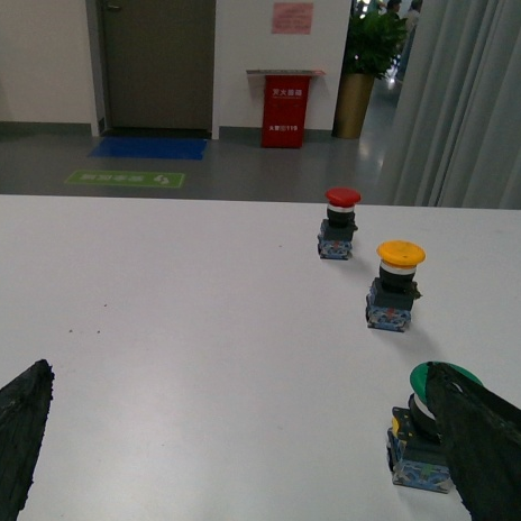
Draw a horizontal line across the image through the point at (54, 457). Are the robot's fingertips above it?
Yes.
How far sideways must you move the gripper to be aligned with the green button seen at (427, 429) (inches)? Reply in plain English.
Roughly 4.7 inches right.
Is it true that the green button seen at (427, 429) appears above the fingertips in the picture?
No.
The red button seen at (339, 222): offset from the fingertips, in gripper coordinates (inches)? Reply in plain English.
Move 5.8 inches right, 4.9 inches down and 14.7 inches forward.
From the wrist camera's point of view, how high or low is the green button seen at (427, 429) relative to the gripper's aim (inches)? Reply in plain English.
Shift 4.9 inches down to line up.
